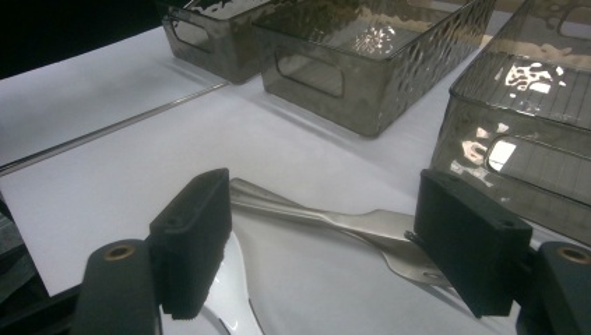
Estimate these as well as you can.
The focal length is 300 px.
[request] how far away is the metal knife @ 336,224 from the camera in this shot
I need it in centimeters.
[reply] Roughly 20.9 centimeters.
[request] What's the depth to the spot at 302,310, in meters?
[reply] Around 0.177 meters.
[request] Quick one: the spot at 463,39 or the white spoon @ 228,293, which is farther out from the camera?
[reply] It's the spot at 463,39.
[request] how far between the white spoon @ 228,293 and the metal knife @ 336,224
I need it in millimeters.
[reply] Just about 82 millimeters.
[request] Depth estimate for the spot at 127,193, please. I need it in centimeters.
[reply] About 25.3 centimeters.
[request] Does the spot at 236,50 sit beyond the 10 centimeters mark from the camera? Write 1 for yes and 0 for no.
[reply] 1
